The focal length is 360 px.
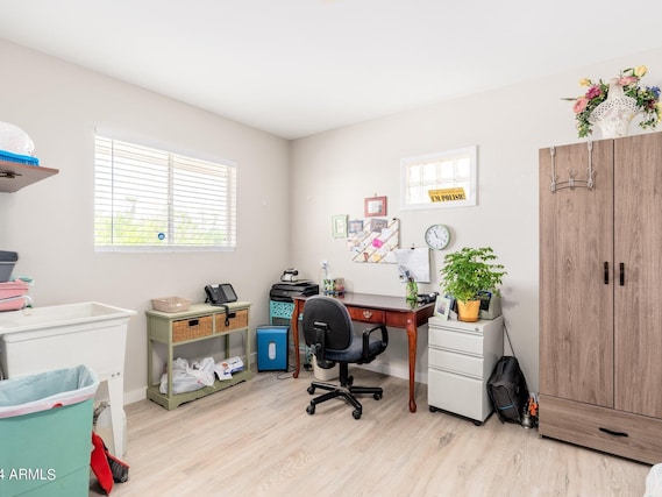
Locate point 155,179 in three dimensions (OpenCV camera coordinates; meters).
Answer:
(-1.53, -0.60, 3.21)

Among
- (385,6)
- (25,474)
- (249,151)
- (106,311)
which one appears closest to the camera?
(25,474)

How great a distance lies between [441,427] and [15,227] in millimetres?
3207

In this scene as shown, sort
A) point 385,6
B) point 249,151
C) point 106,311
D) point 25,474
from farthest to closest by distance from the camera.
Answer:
point 249,151 → point 106,311 → point 385,6 → point 25,474

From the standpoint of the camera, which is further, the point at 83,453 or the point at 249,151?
the point at 249,151

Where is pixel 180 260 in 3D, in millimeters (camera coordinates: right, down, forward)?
(-1381, 107, 3380)

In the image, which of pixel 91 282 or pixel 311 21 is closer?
pixel 311 21

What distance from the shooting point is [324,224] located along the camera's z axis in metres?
4.16

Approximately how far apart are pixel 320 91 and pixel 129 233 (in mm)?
1997

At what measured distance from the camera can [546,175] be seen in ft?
7.70

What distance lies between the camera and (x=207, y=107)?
3.47 metres

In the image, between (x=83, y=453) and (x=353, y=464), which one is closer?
(x=83, y=453)

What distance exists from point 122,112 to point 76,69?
1.26 feet

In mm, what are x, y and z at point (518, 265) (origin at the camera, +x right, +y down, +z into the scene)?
(1539, 143, 2890)

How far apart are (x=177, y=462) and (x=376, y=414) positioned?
54.8 inches

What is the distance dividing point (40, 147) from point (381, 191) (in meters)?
2.77

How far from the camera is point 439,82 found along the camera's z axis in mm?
2895

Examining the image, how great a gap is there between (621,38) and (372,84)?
168 cm

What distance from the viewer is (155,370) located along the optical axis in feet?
10.3

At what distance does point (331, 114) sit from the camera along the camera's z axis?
3.64 metres

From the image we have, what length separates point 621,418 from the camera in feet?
6.85

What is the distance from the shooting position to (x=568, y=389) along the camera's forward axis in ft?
7.44

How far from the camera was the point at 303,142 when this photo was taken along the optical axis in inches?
172
